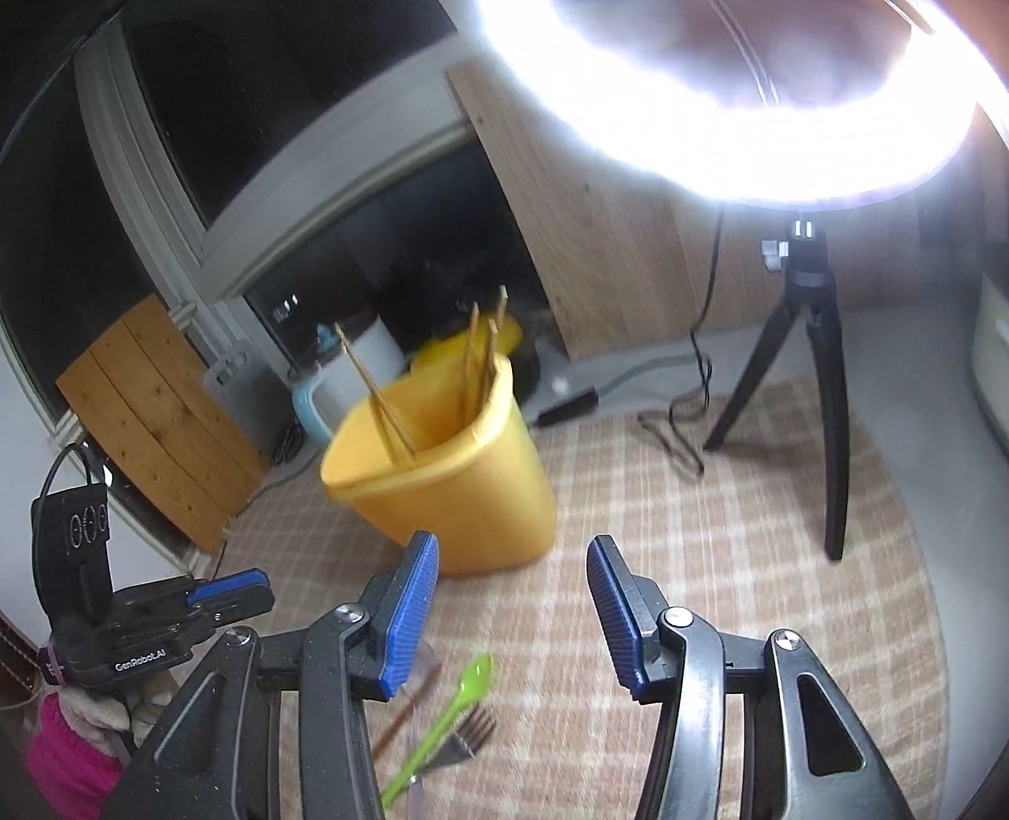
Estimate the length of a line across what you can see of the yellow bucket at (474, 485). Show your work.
Physical size ~ 16.8 cm
Edge pixels: (401, 378), (467, 573)
Size in pixels = sqrt((467 - 401)**2 + (573 - 378)**2) = 206 px
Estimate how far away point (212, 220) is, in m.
0.490
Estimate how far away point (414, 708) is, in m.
0.240
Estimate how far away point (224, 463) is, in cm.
59.8
